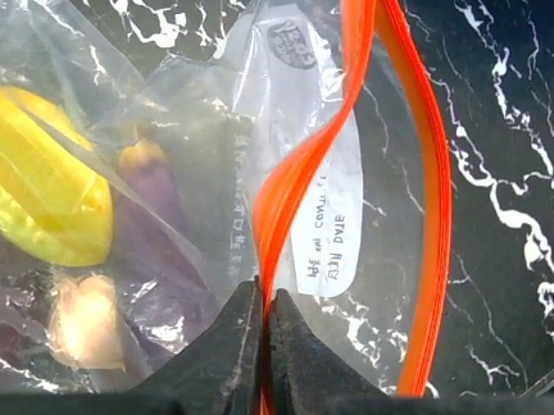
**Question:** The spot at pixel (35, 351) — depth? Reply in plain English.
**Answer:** The z-distance from the camera to the spot at pixel (35, 351) is 27.7cm.

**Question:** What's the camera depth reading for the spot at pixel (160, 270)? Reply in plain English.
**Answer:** In camera coordinates, the spot at pixel (160, 270) has a depth of 27.9cm.

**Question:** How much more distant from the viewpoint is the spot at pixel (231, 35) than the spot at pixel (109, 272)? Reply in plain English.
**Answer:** From the viewpoint, the spot at pixel (231, 35) is farther than the spot at pixel (109, 272) by approximately 5.0cm.

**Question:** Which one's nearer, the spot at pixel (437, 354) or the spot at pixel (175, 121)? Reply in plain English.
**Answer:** Between the spot at pixel (437, 354) and the spot at pixel (175, 121), the one more in the foreground is the spot at pixel (175, 121).

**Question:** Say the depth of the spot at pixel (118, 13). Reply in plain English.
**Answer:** Along the camera's viewing axis, the spot at pixel (118, 13) is 31.4cm out.

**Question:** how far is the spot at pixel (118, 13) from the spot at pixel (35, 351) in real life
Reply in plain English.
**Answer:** The vector from the spot at pixel (35, 351) to the spot at pixel (118, 13) has a length of 18.9cm.

